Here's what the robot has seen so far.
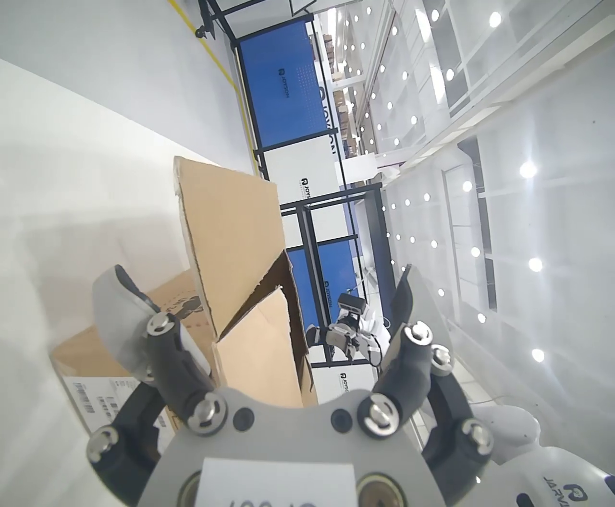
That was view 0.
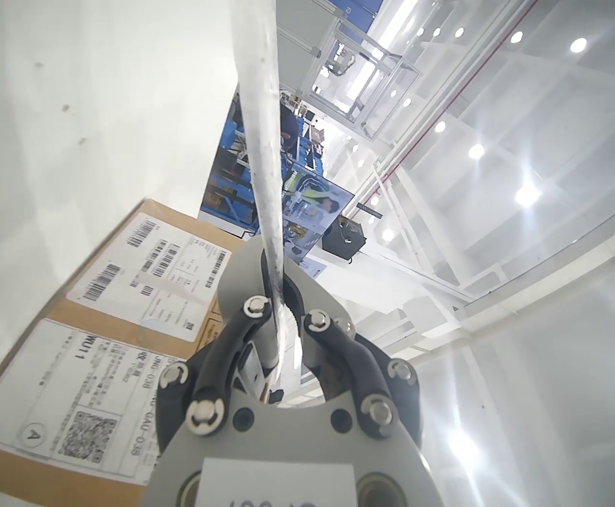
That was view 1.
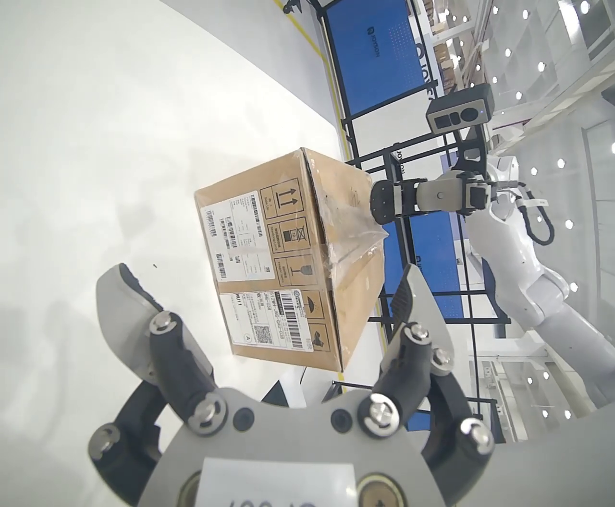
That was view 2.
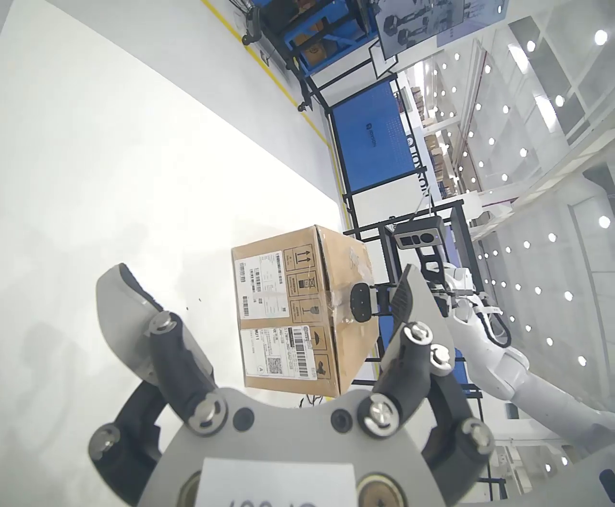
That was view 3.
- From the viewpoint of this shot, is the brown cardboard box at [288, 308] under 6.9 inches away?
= no
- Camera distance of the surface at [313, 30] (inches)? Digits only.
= 93.3
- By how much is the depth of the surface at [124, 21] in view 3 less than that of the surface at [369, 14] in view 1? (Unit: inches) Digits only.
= 80.9
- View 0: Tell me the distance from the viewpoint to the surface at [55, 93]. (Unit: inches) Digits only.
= 8.3
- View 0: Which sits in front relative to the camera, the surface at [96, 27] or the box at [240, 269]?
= box at [240, 269]
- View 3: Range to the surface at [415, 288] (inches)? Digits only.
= 4.2
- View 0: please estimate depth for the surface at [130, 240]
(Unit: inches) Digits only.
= 11.3
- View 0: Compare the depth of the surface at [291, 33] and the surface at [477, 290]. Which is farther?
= surface at [477, 290]
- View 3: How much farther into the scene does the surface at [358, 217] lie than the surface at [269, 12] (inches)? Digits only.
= 59.8
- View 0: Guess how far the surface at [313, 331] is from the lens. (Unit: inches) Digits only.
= 22.9
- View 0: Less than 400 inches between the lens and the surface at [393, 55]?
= yes
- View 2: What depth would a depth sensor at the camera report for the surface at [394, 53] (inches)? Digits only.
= 101.7
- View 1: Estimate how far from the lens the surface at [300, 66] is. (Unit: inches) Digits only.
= 104.2
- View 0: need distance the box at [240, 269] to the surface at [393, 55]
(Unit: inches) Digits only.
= 243.2
